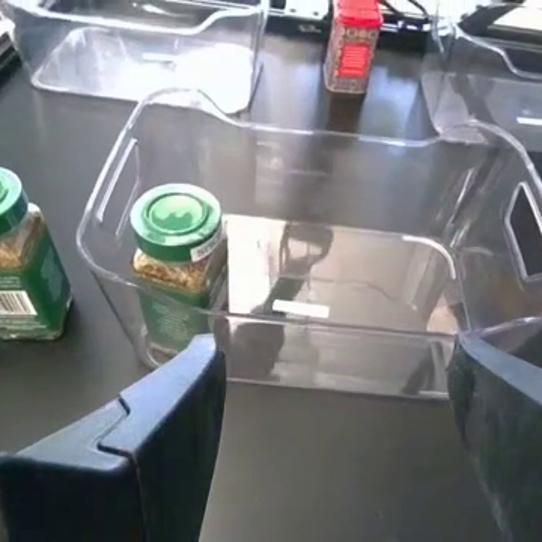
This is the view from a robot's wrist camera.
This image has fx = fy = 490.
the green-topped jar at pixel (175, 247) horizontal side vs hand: left
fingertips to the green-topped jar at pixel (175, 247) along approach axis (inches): 5.0
